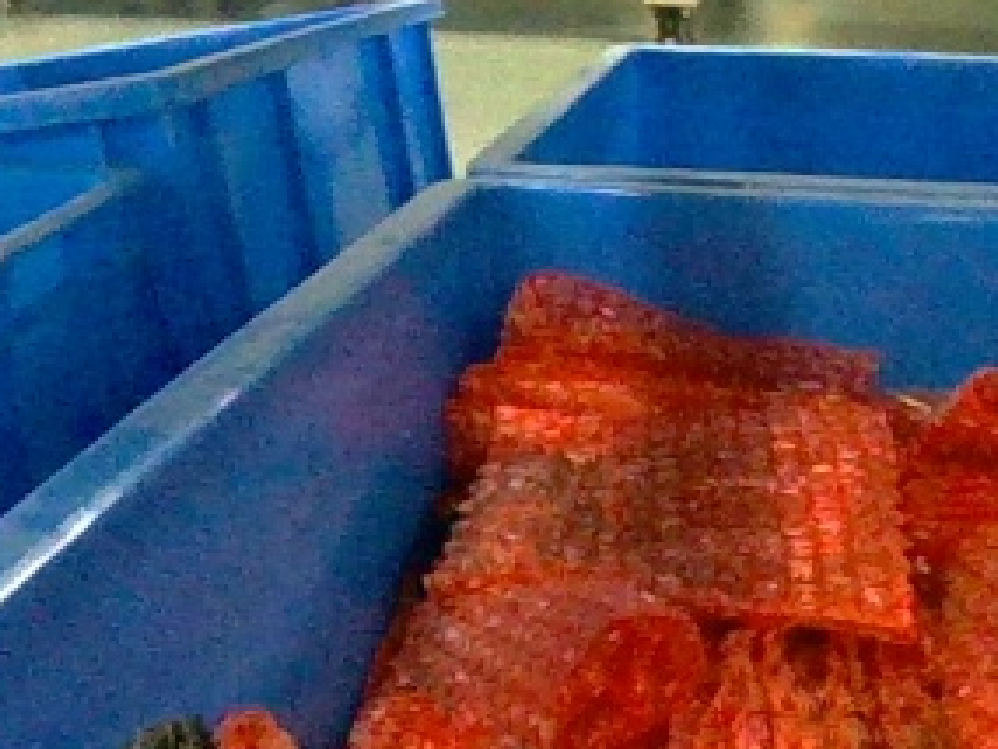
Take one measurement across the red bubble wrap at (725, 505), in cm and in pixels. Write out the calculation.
Actual size: about 14.2 cm
Edge pixels: (476, 482), (898, 521)
Apparent size = sqrt((898 - 476)^2 + (521 - 482)^2) = 424 px
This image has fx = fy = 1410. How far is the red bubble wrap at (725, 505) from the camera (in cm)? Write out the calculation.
Distance = focal length * actual size / apparent size = 1410 * 14.2 / 424 = 47.2 cm
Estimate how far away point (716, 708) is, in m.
0.350
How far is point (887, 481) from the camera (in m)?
0.450
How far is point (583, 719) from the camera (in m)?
0.346
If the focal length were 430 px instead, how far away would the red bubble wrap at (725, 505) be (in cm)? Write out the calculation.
Distance = focal length * actual size / apparent size = 430 * 14.2 / 424 = 14.4 cm
